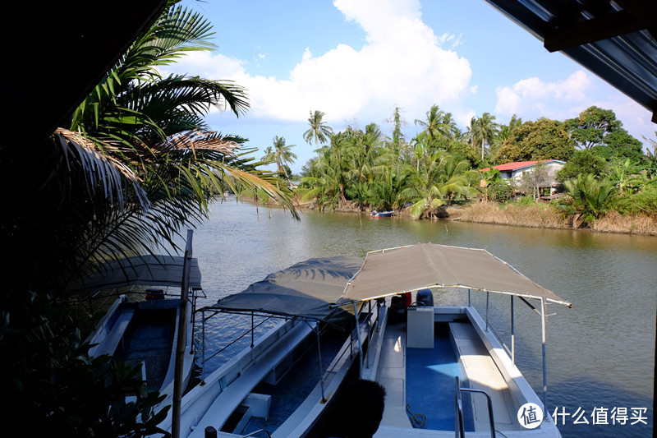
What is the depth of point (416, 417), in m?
5.250
